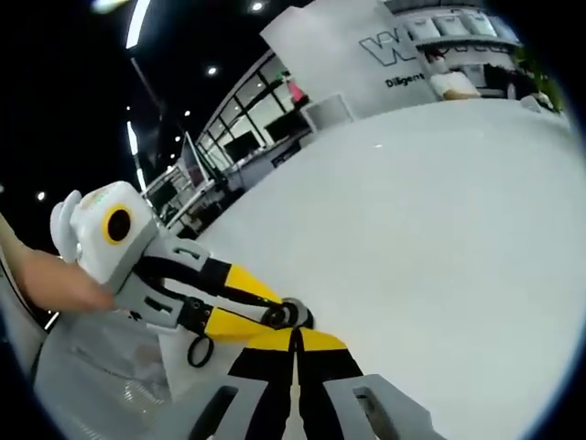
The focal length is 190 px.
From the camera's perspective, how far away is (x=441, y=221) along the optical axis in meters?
0.145

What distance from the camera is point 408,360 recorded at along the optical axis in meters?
0.081

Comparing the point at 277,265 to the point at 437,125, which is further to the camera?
the point at 437,125

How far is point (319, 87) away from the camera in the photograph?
1953 mm

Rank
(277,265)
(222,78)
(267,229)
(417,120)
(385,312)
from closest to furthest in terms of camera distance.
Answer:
(385,312)
(277,265)
(267,229)
(417,120)
(222,78)

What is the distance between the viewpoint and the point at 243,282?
140 millimetres

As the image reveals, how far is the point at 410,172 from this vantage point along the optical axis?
238mm

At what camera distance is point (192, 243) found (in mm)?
152

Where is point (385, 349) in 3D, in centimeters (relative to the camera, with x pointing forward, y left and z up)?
(9.6, -5.6, -7.3)

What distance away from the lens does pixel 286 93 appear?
113.09 inches

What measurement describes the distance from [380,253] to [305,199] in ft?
0.703

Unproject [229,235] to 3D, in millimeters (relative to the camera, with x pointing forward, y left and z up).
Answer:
(425, 151, -4)

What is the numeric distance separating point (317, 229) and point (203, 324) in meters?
0.179

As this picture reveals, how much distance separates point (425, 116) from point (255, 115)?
392.4cm

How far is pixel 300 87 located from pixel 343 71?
2.022 ft

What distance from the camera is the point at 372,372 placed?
8.8 centimetres

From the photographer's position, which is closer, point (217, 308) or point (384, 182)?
point (217, 308)

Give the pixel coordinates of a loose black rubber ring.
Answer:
(199, 348)
